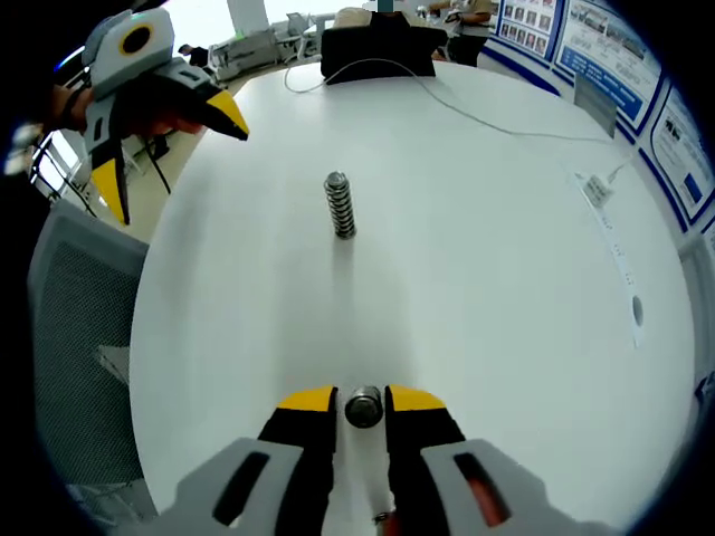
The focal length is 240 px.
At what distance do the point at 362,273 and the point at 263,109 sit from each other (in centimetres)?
34.6

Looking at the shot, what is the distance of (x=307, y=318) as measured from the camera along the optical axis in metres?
0.156

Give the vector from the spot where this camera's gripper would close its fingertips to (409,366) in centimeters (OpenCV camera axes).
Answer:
(2.6, -0.4, 1.5)

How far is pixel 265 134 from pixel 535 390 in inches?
15.76

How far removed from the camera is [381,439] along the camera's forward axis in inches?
4.82

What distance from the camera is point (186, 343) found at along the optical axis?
0.150 metres

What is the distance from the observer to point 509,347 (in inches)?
5.52

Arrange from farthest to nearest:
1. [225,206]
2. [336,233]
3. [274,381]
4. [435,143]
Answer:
[435,143], [225,206], [336,233], [274,381]

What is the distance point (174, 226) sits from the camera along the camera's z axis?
0.200 metres

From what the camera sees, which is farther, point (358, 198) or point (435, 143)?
point (435, 143)

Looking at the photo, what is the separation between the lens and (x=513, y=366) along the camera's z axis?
0.134m

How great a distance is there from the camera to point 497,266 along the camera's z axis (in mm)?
166

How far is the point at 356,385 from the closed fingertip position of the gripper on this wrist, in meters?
0.016

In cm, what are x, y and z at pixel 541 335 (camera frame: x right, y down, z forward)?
(14.0, 4.6, 14.1)

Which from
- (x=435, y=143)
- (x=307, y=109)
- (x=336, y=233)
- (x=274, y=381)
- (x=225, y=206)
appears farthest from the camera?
(x=307, y=109)

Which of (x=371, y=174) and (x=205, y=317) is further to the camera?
(x=371, y=174)

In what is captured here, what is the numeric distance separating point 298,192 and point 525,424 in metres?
0.273

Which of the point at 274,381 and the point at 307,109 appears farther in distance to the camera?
the point at 307,109

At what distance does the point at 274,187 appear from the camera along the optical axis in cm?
20.8

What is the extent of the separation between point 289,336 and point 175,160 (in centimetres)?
240.7

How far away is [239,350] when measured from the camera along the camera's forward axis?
14.8 centimetres

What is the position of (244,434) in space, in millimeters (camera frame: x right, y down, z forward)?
(-83, 112, 123)

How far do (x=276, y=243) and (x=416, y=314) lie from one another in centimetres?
12.1

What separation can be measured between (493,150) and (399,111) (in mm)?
136

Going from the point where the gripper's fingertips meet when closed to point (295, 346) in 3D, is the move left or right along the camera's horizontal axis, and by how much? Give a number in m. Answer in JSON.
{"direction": "left", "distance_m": 0.049}

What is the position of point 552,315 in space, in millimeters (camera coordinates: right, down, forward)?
(157, 32, 146)

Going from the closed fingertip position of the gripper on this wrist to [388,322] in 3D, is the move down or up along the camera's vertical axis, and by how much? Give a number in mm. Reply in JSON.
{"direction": "up", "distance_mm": 32}
